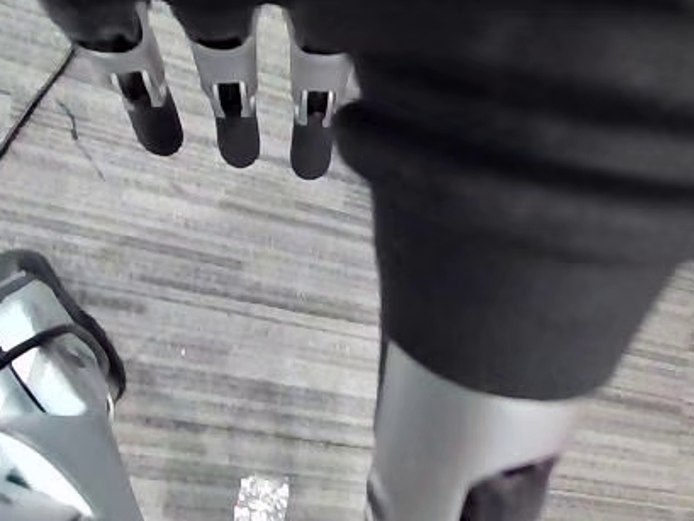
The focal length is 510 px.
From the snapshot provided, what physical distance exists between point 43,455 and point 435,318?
7.84 inches

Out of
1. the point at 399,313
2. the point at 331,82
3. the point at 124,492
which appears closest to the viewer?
the point at 399,313

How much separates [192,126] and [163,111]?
443 mm

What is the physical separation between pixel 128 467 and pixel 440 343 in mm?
571

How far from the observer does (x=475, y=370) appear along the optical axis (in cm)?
7.0

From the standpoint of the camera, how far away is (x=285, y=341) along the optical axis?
1.973ft

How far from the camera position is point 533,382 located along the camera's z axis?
70mm

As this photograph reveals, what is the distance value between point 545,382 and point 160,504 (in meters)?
0.584

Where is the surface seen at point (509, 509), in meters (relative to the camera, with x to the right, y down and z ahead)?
(0.027, 0.042, 0.089)

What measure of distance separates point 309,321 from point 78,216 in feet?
0.927

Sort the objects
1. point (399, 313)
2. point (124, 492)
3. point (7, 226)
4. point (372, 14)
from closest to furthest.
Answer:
point (372, 14), point (399, 313), point (124, 492), point (7, 226)

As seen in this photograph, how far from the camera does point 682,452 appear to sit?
0.785 m

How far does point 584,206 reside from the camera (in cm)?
5.3

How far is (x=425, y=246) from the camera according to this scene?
0.208 feet

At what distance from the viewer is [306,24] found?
6.0cm

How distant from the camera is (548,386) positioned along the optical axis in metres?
0.071

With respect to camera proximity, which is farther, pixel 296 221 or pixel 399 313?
pixel 296 221

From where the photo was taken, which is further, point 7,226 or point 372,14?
point 7,226

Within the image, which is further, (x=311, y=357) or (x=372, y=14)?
(x=311, y=357)

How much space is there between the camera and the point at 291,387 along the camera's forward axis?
0.601 metres

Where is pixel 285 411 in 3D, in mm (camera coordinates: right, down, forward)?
(-72, 176, 597)

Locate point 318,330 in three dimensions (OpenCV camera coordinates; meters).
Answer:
(-0.036, 0.084, 0.615)
